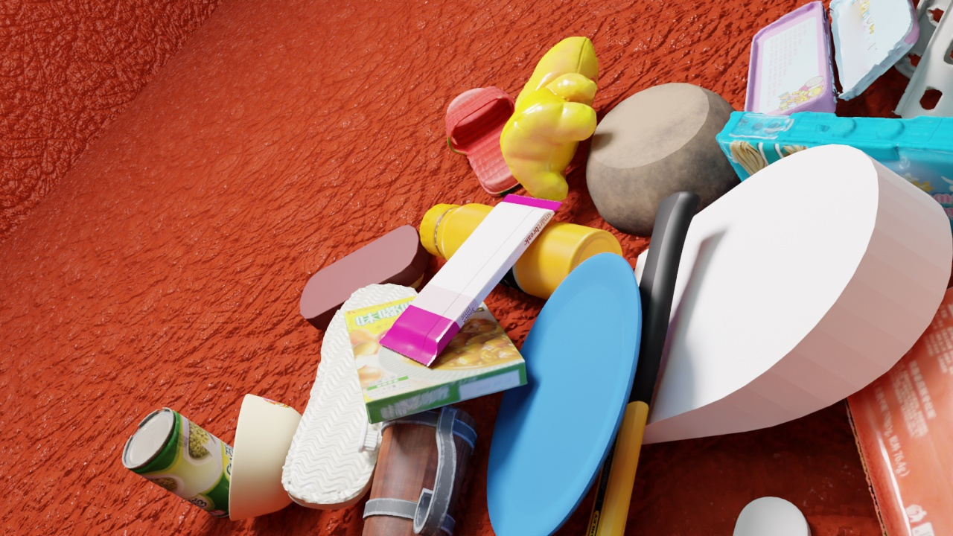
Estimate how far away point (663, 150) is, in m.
0.630
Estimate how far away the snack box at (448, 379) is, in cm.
61.0
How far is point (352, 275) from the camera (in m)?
0.796
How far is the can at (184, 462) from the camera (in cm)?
70.0
